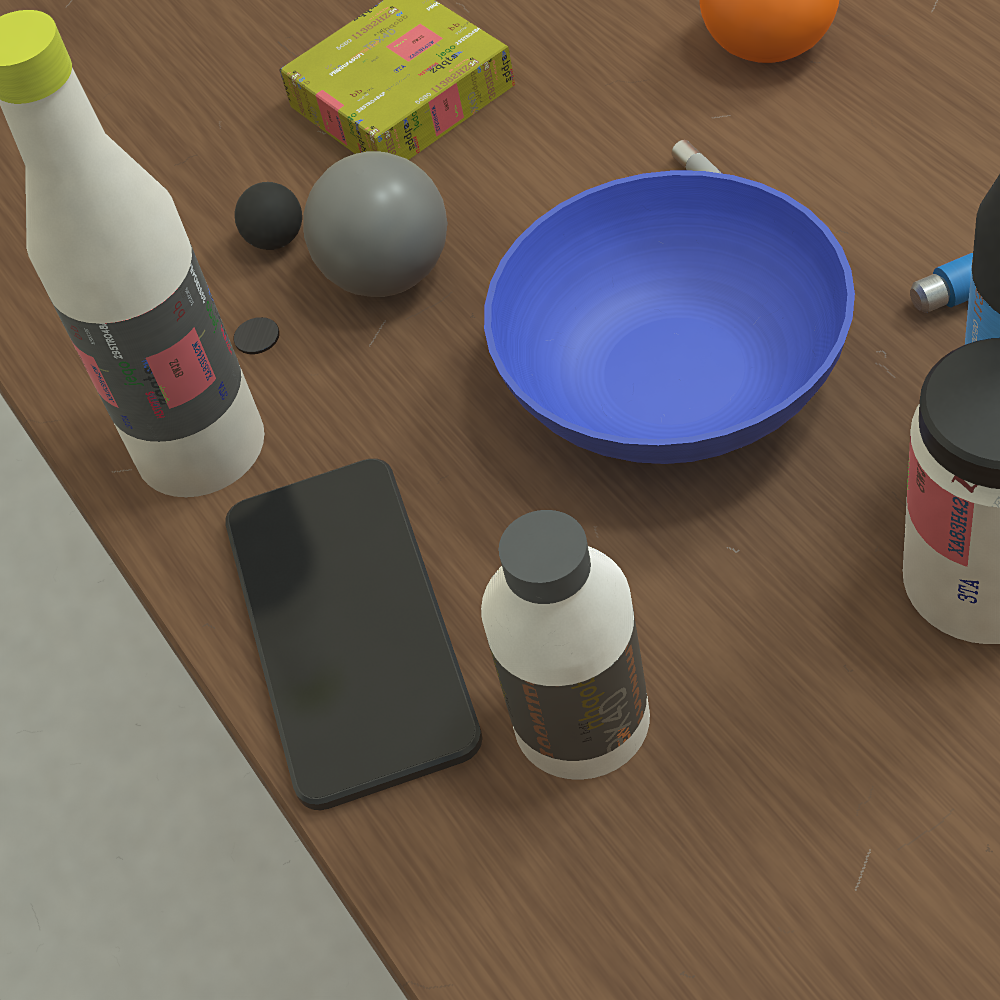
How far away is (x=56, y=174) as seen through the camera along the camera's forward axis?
0.656 m

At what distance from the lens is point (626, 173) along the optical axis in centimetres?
87.1

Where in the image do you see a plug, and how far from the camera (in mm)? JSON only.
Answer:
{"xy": [943, 286], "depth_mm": 778}

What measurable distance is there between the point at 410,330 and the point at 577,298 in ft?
0.267

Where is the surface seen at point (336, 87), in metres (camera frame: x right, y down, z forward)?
(-0.083, -0.208, 0.901)

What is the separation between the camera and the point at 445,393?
80.4 cm

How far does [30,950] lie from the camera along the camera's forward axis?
1.368 metres

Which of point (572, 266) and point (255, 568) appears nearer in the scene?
point (255, 568)

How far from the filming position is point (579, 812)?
67.1 centimetres

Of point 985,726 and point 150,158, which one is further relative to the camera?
point 150,158

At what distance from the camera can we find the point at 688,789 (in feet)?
2.197

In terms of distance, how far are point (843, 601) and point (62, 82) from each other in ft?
1.165

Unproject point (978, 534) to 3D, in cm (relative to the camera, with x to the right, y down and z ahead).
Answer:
(16.8, 1.2, 62.7)

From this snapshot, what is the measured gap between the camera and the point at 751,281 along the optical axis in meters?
0.799

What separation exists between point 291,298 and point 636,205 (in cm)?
17.3

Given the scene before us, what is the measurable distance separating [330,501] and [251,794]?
0.706 m

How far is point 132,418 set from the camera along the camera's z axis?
29.50 inches

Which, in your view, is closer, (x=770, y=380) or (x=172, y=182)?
(x=770, y=380)

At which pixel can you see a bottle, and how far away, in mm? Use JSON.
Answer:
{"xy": [565, 648], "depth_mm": 611}
